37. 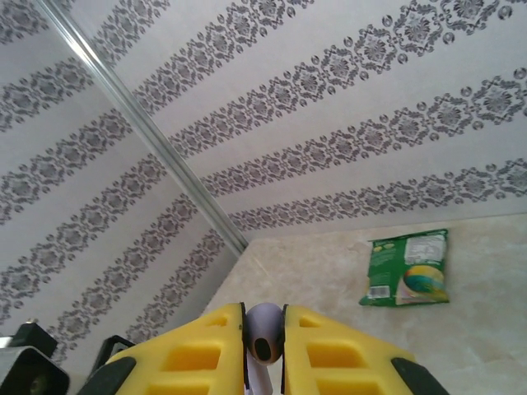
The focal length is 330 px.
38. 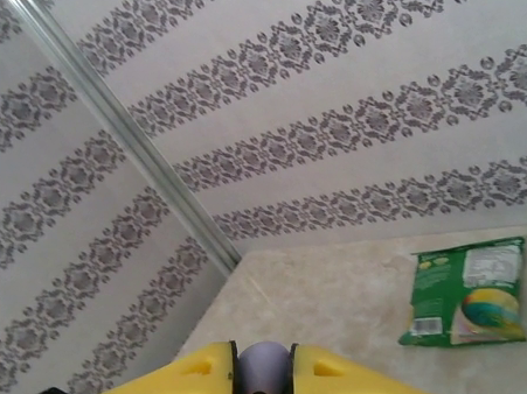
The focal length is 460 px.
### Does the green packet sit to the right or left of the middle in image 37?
Right.

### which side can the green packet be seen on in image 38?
Right.

